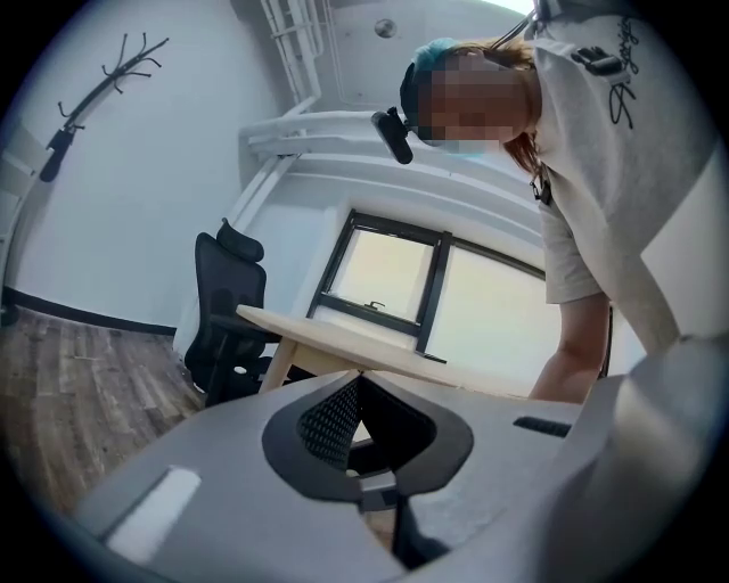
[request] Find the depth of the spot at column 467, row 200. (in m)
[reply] About 1.204 m
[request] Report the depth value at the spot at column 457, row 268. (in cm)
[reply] About 142.5 cm
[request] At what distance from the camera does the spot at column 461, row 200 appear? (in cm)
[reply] About 121.5 cm
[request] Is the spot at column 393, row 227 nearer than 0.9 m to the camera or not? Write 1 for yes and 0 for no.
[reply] 0
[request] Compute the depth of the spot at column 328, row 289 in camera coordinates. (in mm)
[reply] About 1465 mm
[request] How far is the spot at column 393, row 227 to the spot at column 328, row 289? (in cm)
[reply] About 81.6 cm
